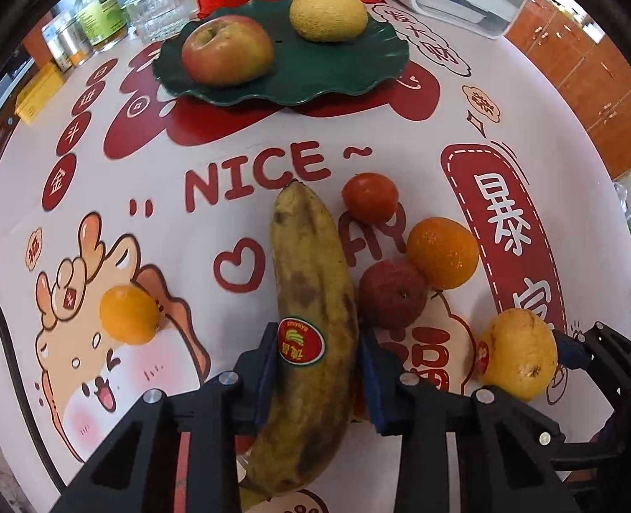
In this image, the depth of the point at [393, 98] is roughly 7 inches.
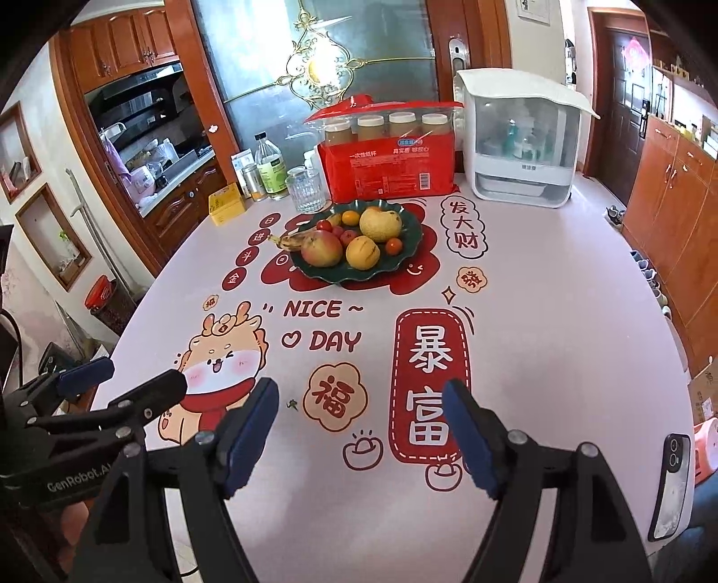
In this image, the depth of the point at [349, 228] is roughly 21 inches.
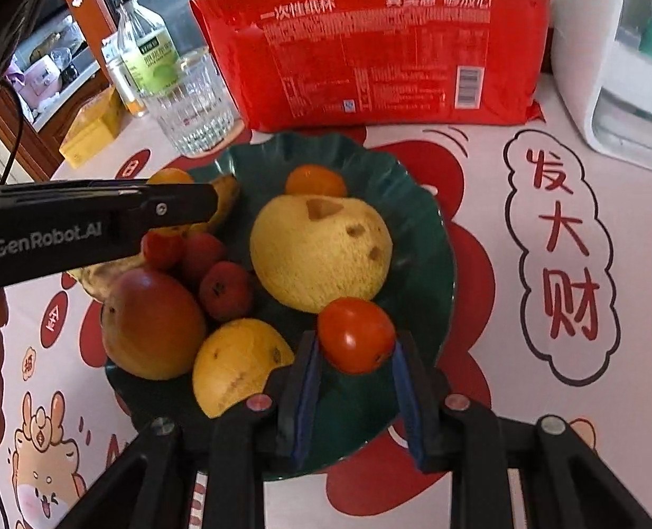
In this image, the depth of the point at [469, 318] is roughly 7 inches.
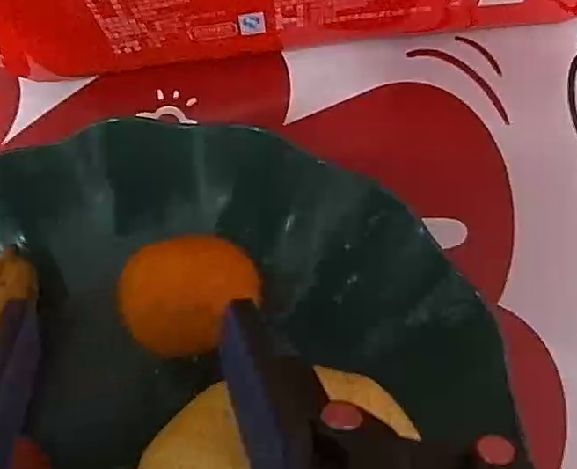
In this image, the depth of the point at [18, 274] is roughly 6 inches.
